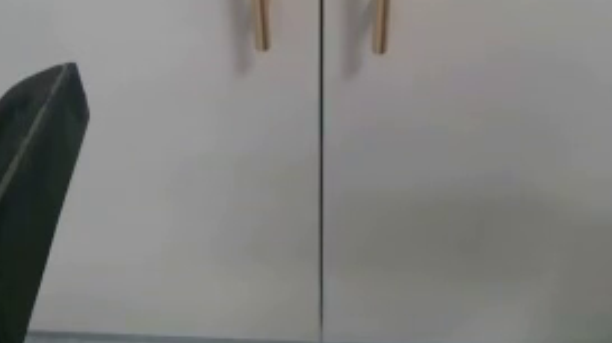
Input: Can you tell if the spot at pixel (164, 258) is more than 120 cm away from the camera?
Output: no
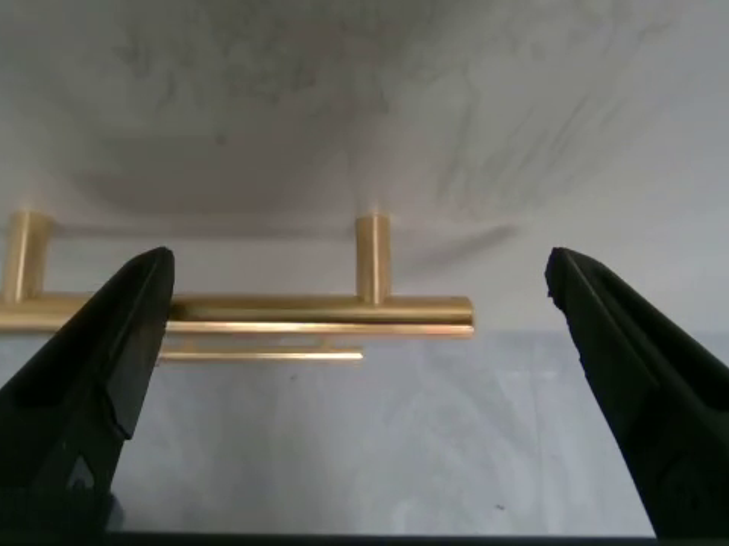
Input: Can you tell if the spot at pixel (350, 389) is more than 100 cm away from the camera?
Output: no
